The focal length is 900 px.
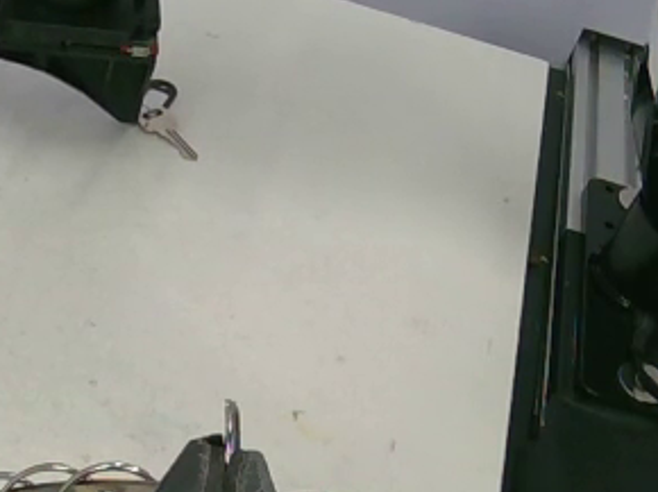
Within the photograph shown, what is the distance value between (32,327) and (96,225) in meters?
0.084

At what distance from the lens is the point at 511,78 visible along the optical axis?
71.9cm

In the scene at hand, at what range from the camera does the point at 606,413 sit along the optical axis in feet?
1.596

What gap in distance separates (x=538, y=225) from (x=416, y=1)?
28.7cm

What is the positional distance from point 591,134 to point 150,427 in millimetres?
419

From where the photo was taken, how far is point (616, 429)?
1.571 feet

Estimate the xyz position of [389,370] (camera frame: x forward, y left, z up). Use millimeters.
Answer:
(475, -32, -67)

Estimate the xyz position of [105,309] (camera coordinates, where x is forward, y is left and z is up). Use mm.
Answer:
(461, 117, -33)

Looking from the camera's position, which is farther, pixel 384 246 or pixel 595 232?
pixel 595 232

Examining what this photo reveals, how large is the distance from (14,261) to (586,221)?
356mm

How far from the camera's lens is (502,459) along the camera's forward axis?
449 millimetres

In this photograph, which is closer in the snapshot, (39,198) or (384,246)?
(39,198)

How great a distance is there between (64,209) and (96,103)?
0.244 feet

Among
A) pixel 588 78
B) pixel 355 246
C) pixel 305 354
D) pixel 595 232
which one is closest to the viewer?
pixel 305 354

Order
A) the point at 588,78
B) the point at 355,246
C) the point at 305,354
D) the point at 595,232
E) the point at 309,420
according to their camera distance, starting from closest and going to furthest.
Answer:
the point at 309,420 → the point at 305,354 → the point at 355,246 → the point at 595,232 → the point at 588,78

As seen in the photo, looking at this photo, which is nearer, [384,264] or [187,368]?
[187,368]

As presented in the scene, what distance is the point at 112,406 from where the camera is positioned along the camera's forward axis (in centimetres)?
41.8

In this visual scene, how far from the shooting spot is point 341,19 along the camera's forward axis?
2.384 feet

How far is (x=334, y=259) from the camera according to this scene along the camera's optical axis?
0.528 meters

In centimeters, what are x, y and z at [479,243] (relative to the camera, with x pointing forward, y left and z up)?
(56.7, -9.3, 0.0)

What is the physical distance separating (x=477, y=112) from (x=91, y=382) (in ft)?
1.214

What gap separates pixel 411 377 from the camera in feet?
1.556

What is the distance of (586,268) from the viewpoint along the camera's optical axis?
55.9 cm
